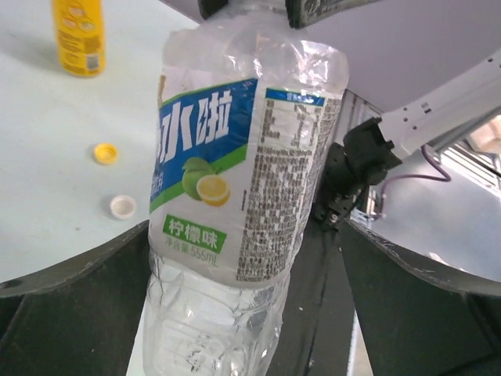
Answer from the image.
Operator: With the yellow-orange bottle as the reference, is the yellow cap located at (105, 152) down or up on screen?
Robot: Down.
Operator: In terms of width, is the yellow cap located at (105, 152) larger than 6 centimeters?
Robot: No.
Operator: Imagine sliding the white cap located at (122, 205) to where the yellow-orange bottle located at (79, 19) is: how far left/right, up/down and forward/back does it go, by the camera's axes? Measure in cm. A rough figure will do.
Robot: 6 centimeters left, 26 centimeters up and 0 centimeters forward.
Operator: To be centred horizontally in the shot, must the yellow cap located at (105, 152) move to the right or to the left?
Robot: Right.
